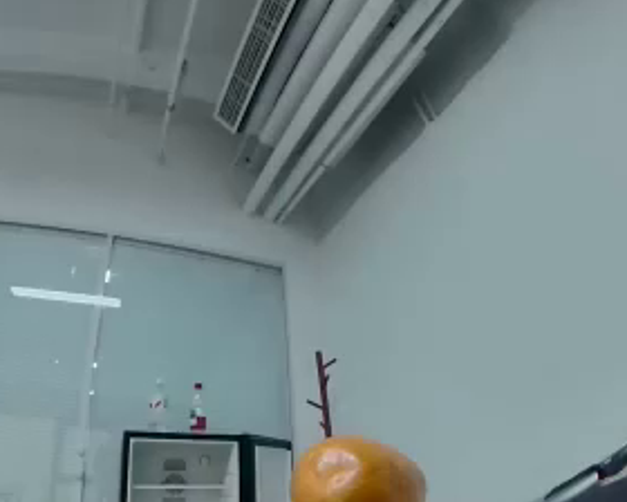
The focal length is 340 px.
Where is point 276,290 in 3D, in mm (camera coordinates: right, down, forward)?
(-222, 237, 2089)

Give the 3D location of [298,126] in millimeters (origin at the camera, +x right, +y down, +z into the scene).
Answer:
(-61, -663, 1865)

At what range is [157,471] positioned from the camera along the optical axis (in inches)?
37.33

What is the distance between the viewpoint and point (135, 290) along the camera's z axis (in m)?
1.605

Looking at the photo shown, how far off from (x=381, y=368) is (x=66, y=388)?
1522 millimetres

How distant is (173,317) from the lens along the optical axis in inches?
64.24

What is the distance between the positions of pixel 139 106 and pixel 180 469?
8.234ft

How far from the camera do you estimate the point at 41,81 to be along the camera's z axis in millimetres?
1990

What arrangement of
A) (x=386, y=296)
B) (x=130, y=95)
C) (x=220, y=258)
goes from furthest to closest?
1. (x=130, y=95)
2. (x=220, y=258)
3. (x=386, y=296)

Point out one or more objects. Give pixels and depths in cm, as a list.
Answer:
- bun [357,485]: 15.4 cm

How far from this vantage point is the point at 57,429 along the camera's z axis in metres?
1.028

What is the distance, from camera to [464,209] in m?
1.480

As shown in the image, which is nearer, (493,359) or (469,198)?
(493,359)

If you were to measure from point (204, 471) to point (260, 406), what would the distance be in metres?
0.590

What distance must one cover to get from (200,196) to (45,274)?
1.092 metres

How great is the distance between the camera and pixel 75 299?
1.402 meters

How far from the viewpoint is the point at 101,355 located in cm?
132.3

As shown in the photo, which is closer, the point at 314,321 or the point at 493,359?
the point at 493,359
